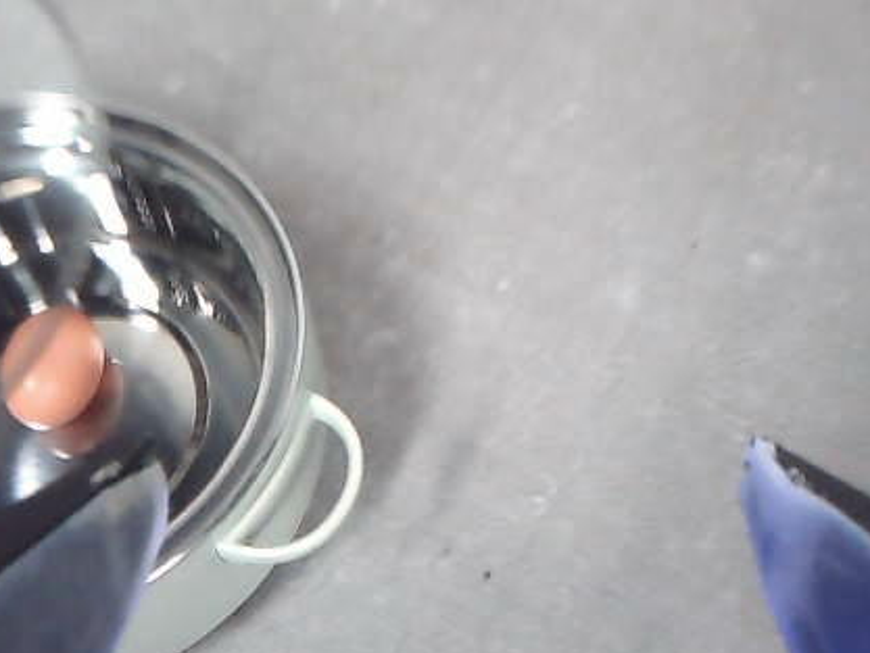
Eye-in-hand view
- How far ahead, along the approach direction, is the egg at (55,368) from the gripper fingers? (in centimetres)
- 26.3 cm
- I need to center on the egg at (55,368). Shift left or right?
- Left
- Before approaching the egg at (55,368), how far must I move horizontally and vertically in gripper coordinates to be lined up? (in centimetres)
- Left 17.8 cm; down 11.7 cm
